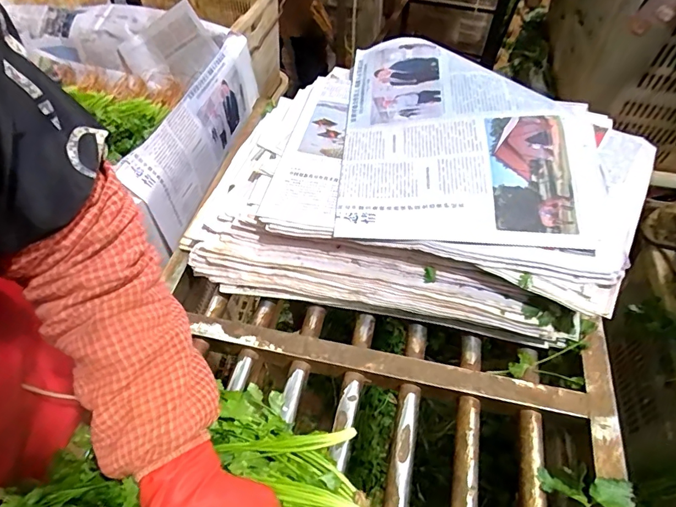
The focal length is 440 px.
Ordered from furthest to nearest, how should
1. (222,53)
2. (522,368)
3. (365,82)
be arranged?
(222,53) → (365,82) → (522,368)

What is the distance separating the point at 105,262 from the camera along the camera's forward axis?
0.316 meters

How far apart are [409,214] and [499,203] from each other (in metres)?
0.091

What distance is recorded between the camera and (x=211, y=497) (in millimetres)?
304

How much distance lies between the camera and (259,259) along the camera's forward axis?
1.626 ft

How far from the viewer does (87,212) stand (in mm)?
307

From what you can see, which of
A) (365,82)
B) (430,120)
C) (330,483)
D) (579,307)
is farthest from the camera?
(365,82)

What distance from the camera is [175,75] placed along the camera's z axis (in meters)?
0.855

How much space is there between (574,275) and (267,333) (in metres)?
0.310

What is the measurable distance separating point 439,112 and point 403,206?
14.9 cm

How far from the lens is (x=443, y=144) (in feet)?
1.659

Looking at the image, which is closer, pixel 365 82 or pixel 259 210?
pixel 259 210

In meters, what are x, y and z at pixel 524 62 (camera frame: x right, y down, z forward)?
(0.410, -0.420, 0.985)

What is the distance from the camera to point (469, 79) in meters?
0.548

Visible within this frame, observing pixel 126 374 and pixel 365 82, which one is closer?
pixel 126 374

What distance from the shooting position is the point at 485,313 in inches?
17.44

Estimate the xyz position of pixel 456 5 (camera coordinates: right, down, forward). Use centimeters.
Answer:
(44.9, -94.0, 168.9)

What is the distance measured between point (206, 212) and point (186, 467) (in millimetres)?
322

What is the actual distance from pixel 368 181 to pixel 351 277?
0.368ft

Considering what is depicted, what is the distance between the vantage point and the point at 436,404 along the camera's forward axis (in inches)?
45.06

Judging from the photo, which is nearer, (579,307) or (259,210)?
(579,307)

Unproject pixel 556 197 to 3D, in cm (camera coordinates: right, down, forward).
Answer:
(21.9, -5.6, 44.9)

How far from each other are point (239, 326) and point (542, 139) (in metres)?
0.381
